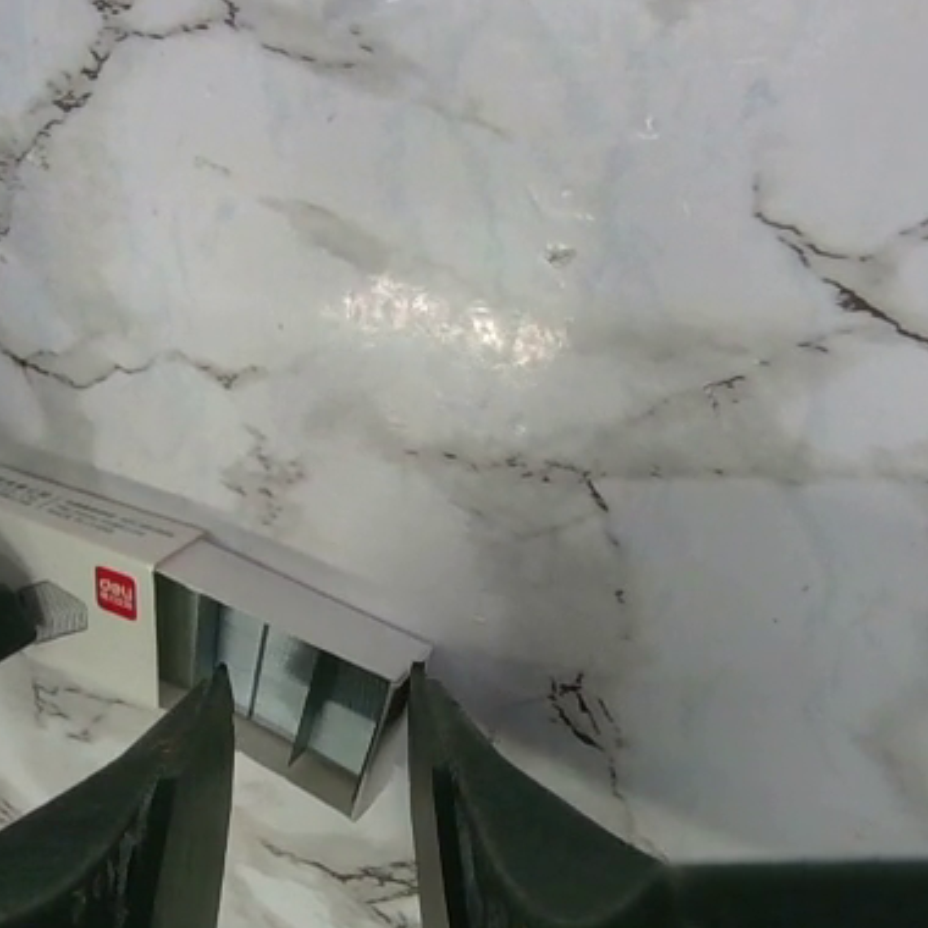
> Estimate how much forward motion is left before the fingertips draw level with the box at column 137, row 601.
1.8 centimetres
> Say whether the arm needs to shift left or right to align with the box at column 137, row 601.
left
